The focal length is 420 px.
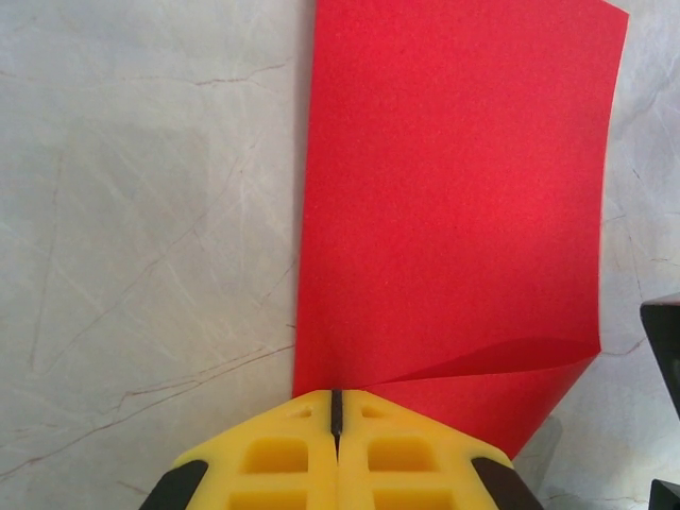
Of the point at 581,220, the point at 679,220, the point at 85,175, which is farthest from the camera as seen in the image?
the point at 679,220

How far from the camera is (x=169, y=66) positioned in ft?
0.230

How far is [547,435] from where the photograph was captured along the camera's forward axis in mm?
132

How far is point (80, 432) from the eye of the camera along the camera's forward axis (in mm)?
72

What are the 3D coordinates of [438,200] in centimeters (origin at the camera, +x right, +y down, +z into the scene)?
(2.4, -1.3, 9.7)

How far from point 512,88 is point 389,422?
0.275ft

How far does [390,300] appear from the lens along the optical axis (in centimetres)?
9.6

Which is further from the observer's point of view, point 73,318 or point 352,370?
point 352,370

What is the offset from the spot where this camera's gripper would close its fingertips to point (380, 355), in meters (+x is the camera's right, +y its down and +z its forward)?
(0.010, -0.012, 0.004)

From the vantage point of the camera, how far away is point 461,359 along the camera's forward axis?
0.352 feet

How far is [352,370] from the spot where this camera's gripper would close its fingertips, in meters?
0.010

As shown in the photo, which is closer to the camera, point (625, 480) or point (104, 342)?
point (104, 342)

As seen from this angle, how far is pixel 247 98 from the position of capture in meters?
0.076

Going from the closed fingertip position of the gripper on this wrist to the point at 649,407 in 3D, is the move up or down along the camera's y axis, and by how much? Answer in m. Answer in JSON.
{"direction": "down", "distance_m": 0.023}

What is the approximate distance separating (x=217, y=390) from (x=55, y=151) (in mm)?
51

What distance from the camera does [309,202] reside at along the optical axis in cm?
8.4

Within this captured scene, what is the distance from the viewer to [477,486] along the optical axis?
0.182ft

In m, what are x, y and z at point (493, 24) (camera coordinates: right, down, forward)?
(0.038, -0.055, 0.097)

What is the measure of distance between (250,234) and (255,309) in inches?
0.60

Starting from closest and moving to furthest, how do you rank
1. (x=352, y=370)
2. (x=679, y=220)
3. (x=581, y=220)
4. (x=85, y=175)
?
1. (x=85, y=175)
2. (x=352, y=370)
3. (x=581, y=220)
4. (x=679, y=220)

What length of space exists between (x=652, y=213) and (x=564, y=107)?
0.059m

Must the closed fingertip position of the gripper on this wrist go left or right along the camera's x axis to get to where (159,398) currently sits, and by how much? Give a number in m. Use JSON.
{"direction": "left", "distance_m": 0.033}

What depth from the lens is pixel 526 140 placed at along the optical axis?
0.352ft

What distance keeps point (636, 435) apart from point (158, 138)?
0.624ft

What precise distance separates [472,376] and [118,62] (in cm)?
10.4

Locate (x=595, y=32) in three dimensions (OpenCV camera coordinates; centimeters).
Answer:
(7.2, -6.2, 11.3)

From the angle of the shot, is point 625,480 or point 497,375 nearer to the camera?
point 497,375
